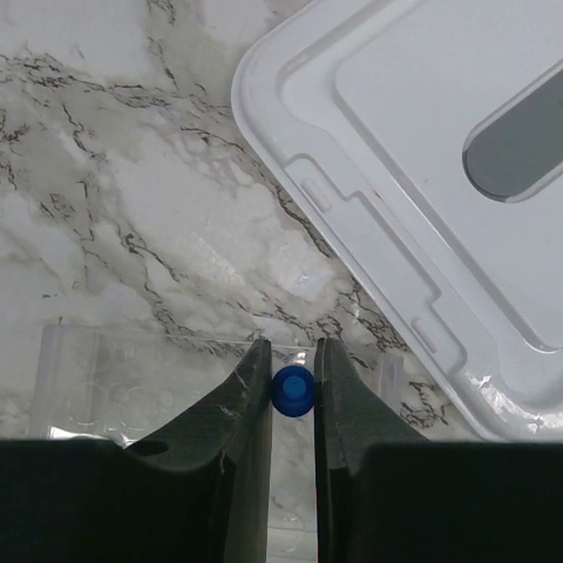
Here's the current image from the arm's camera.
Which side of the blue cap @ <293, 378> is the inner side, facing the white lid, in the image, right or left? Right
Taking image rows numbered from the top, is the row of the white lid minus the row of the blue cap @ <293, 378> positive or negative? Negative
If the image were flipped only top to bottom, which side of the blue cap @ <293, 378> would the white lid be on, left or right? Right
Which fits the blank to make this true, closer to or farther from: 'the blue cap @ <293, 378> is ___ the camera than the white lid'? Closer to
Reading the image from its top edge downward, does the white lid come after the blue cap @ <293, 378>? No
